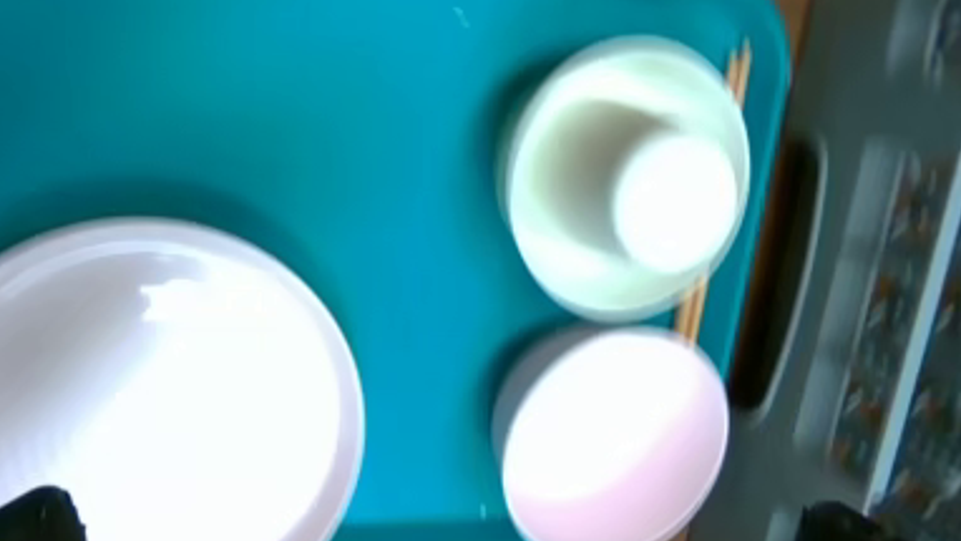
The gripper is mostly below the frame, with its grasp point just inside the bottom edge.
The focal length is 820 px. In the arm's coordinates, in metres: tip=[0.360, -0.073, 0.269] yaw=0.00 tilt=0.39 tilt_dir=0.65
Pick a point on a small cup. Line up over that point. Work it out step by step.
Small cup: at (675, 200)
Spot straight below the gripper: (241, 186)
Offset right in the image ~ 0.157 m
Offset up in the image ~ 0.001 m
Image right, in the arm's axes = (cos(yaw), sin(yaw)) = (cos(0.00), sin(0.00)) = (1.000, 0.000)
Image up, in the arm's axes = (-sin(yaw), cos(yaw)) = (0.000, 1.000)
Move = offset right * image right + offset up * image up = 0.157 * (1.000, 0.000) + 0.001 * (0.000, 1.000) = (0.157, 0.001) m
Goal = tip + move = (0.360, -0.073) + (0.157, 0.001) = (0.517, -0.072) m
Distance to move = sqrt(0.157**2 + 0.001**2) = 0.157 m
Lined up to begin with (within 0.02 m)? 0.157 >= 0.02, so no
